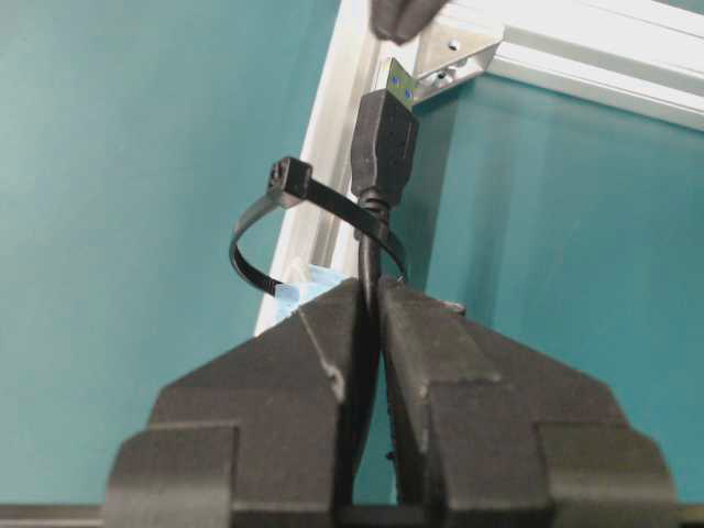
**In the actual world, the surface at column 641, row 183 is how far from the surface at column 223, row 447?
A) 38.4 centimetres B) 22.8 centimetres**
B) 22.8 centimetres

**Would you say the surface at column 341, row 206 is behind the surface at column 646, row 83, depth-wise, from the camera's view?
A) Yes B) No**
B) No

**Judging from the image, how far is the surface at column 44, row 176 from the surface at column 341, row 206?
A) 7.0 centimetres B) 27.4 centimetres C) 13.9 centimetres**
C) 13.9 centimetres

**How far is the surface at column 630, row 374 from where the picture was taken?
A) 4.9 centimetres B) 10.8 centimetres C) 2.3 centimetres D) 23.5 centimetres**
D) 23.5 centimetres

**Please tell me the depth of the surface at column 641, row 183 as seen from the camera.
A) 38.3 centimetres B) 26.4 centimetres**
B) 26.4 centimetres

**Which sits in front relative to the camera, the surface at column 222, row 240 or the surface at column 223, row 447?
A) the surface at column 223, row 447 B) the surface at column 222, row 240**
A) the surface at column 223, row 447

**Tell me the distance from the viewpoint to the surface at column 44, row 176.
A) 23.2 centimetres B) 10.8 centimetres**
A) 23.2 centimetres

